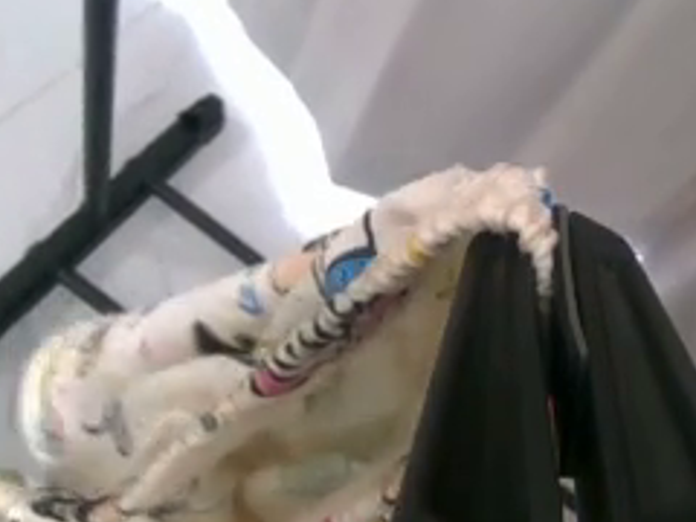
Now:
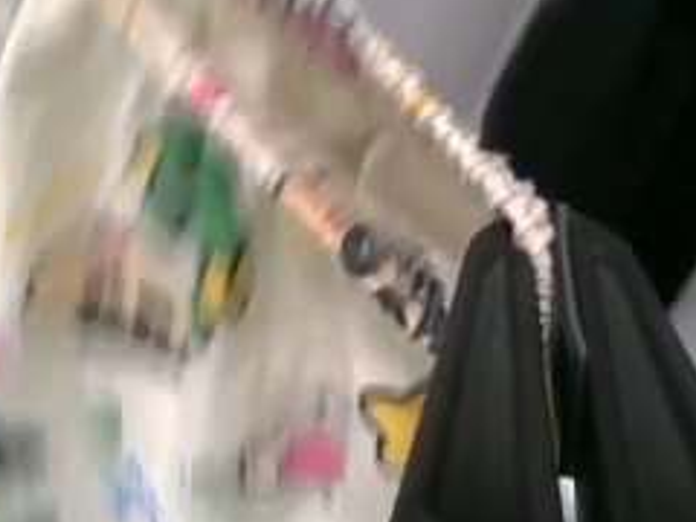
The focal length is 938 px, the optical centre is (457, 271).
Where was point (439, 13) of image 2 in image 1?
out of view
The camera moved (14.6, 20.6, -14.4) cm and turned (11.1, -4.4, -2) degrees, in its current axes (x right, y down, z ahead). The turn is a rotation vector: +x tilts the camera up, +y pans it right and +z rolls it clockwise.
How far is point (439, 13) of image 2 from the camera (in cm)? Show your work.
Same point in image 1: out of view, so can't triangulate
Depth by eye ≈ 102.6 cm
